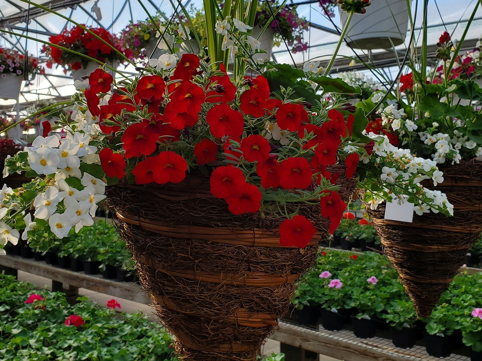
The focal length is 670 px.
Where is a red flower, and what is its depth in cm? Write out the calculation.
Location: (225, 121)
Opposite edges: (207, 113), (243, 129)
Apparent size = √((243 - 207)² + (129 - 113)²) = 39 px
Actual size ≈ 3.4 cm
Distance = focal length · actual size / apparent size = 670 · 3.4 / 39 = 58.4 cm
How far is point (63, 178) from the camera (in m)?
0.584
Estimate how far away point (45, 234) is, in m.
0.637
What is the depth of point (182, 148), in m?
0.625
